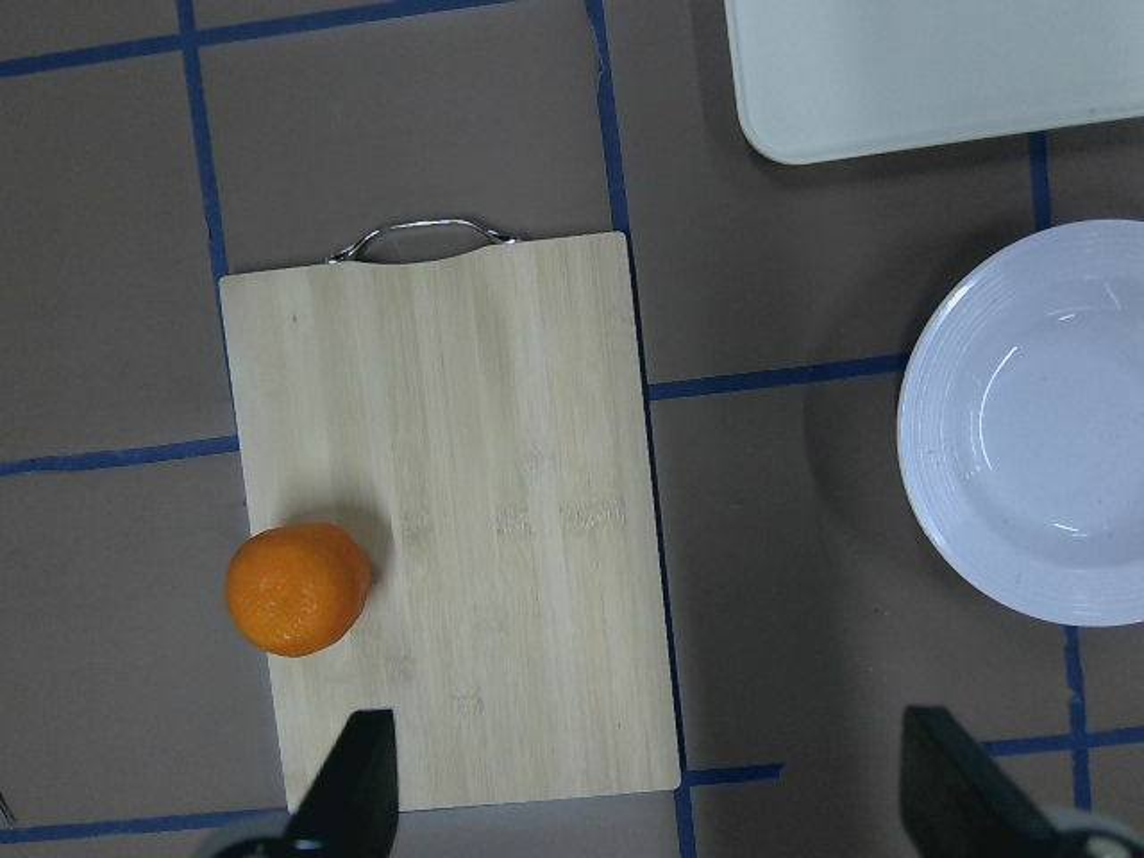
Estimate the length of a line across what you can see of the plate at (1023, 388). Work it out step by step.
Physical size ≈ 20.4 cm
Edges: (1020, 242), (1020, 610)
Size in the image = 610 − 242 = 368 px
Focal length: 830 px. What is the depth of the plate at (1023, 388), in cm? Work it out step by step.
Distance from the camera = focal length × physical size ÷ size in the image = 830 × 20.4 ÷ 368 = 46.0 cm
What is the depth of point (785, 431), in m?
0.494
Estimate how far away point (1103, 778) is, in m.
0.501
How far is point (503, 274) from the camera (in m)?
0.489
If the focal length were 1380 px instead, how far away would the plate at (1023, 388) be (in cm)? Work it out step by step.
Distance from the camera = focal length × physical size ÷ size in the image = 1380 × 20.4 ÷ 368 = 76.5 cm
